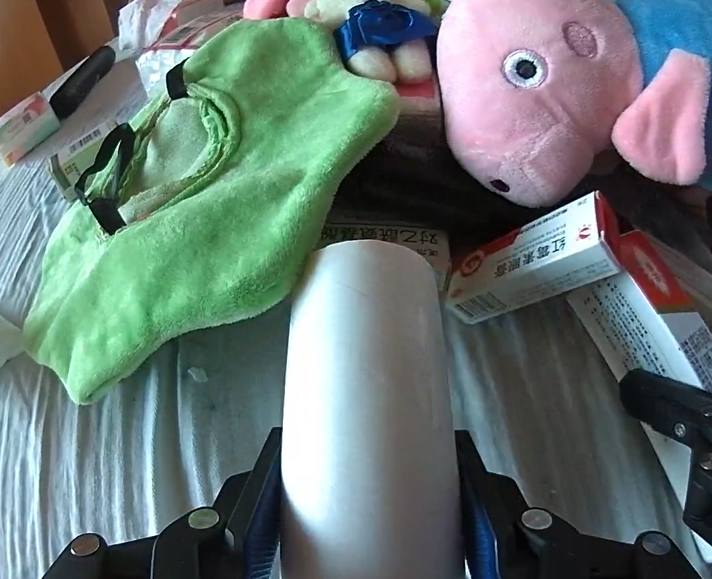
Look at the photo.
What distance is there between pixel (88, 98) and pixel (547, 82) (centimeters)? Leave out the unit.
49
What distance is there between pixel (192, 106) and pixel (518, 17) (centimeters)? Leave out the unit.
15
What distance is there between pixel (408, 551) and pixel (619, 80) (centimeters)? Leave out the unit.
16
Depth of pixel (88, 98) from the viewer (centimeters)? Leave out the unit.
38
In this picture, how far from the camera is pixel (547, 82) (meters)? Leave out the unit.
0.12
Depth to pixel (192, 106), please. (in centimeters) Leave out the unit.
18
